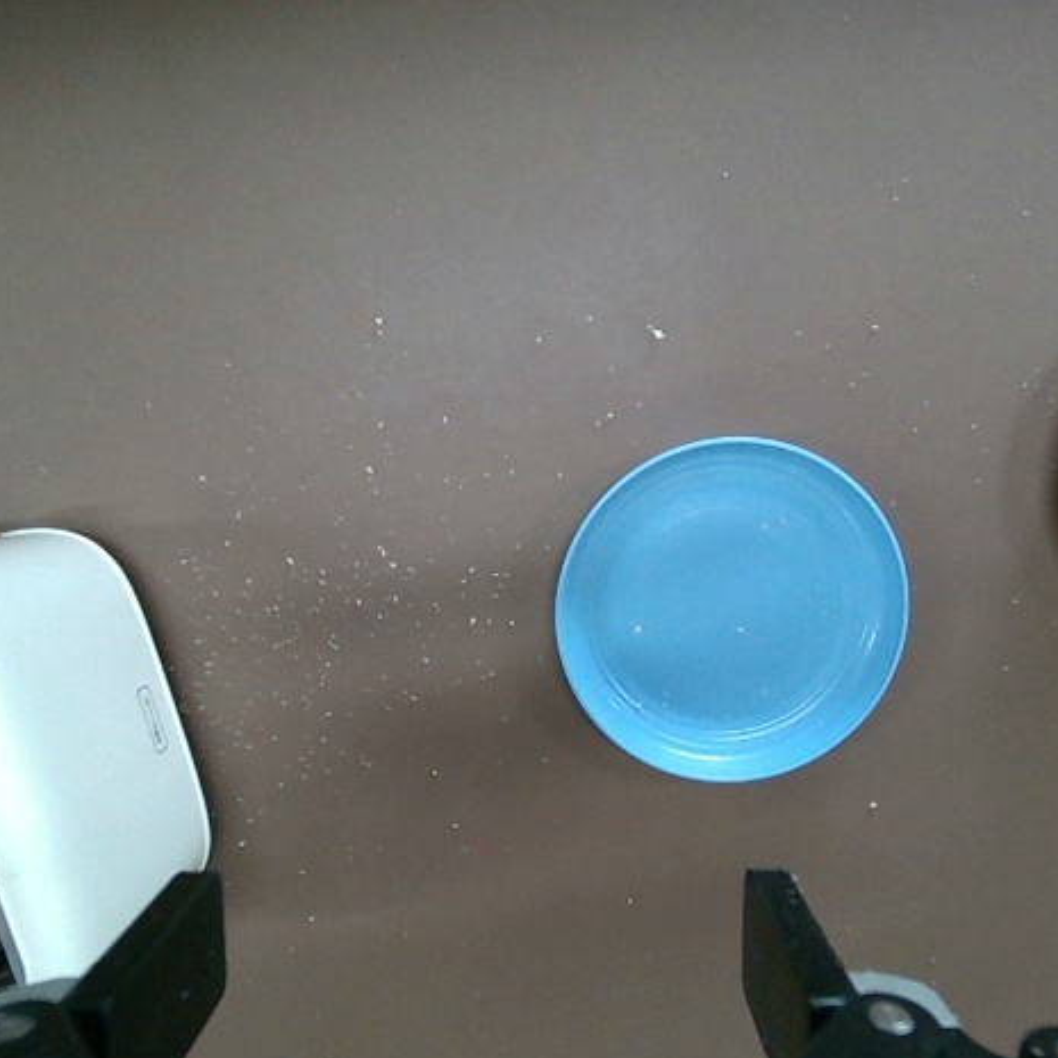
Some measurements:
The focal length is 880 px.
### To tow the blue plate at pixel (x=733, y=581) toward the nearer side edge of the picture, do you pull it right?
1: no
2: yes
2

### If a printed copy of the photo were rotated by 180 degrees twice, where would the blue plate at pixel (x=733, y=581) be, left or right?
1: left
2: right
2

